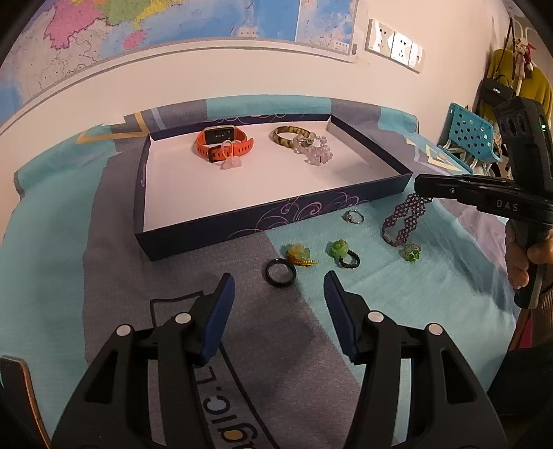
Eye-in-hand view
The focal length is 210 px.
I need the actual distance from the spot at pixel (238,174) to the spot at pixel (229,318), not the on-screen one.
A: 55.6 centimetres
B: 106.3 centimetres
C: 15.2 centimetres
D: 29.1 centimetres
C: 15.2 centimetres
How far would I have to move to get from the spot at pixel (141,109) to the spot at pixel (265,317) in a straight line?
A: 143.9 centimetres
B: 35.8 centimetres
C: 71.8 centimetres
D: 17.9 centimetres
B: 35.8 centimetres
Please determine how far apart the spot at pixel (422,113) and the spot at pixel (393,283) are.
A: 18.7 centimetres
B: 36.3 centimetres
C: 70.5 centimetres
C: 70.5 centimetres
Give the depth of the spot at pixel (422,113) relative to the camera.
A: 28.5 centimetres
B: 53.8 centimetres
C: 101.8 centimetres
B: 53.8 centimetres
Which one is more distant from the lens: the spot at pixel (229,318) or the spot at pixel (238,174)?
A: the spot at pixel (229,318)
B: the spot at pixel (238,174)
B: the spot at pixel (238,174)
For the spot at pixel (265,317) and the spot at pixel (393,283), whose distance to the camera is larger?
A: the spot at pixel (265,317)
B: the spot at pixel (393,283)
B: the spot at pixel (393,283)
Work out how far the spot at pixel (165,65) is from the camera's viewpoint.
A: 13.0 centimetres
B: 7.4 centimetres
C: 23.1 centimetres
C: 23.1 centimetres
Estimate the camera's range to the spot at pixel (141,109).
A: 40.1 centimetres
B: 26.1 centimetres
B: 26.1 centimetres
